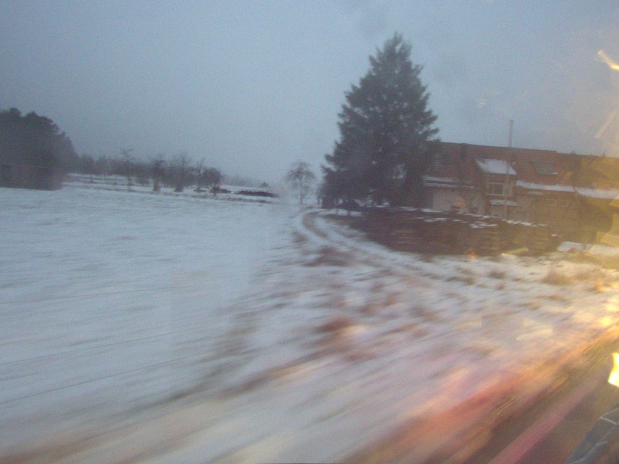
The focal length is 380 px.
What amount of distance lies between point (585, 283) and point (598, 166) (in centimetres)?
3751

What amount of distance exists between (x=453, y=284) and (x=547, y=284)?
297 cm

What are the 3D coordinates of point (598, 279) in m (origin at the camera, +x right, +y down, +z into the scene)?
(8.81, 1.39, 11.86)

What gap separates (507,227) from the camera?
65.9ft

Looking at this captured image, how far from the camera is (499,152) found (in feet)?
133

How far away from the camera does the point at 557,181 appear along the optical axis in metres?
38.1

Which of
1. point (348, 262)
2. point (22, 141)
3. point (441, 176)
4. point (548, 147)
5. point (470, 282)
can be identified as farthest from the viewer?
point (22, 141)

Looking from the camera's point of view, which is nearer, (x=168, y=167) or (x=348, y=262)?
(x=348, y=262)

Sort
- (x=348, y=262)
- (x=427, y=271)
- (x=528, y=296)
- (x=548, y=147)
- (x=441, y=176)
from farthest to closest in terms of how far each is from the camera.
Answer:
(x=548, y=147) → (x=441, y=176) → (x=427, y=271) → (x=348, y=262) → (x=528, y=296)

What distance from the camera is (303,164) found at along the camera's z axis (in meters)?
60.5

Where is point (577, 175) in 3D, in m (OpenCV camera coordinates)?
(26.92, -5.47, 38.92)

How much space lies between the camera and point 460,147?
40737mm

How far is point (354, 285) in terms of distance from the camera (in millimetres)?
9343

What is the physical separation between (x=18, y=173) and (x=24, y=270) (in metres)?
44.8

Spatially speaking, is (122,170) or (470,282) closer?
(470,282)

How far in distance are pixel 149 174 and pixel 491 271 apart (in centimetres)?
6894

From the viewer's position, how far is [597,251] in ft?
74.6

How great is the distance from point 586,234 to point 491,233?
10.7 meters

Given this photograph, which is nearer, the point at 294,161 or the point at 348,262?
the point at 348,262

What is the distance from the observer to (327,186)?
38.9 metres

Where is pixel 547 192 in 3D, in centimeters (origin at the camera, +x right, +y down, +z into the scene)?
(2254, -363, 3667)

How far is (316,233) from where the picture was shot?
788 inches

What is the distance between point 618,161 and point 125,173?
65747 millimetres
